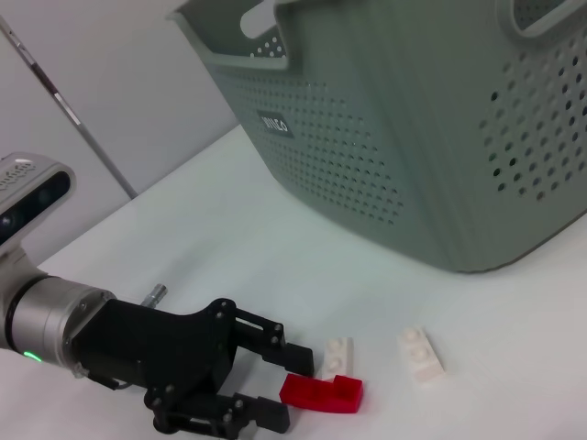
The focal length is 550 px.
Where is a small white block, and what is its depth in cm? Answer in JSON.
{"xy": [425, 367], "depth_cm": 30.0}
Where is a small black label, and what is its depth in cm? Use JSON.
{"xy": [273, 123], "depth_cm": 43.0}
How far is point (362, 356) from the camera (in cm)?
34.0
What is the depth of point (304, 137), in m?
0.394
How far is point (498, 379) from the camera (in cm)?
28.4
